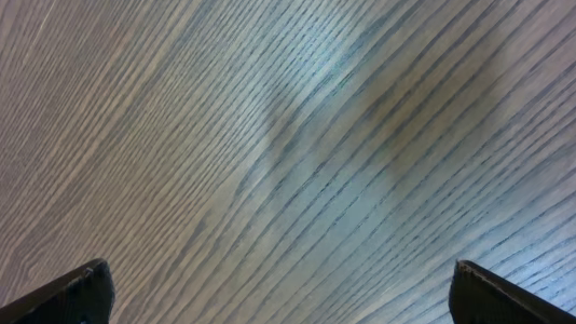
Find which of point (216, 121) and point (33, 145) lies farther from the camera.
Point (33, 145)
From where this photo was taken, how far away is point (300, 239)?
230 mm
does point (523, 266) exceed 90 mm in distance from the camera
Yes
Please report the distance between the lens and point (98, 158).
249 mm
